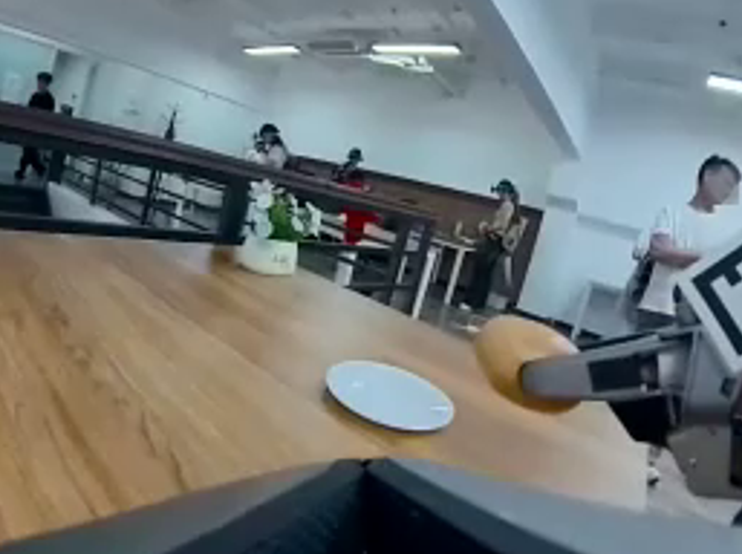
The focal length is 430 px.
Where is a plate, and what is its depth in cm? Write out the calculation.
Location: (391, 396)
Edges: (324, 376), (450, 418)
Apparent size = sqrt((450 - 324)^2 + (418 - 376)^2) = 133 px
Physical size ≈ 15.3 cm
Distance from the camera = focal length * physical size / apparent size = 430 * 15.3 / 133 = 49.5 cm
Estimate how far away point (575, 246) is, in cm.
464.3
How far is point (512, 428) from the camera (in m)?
0.49
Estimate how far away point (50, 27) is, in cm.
488.8
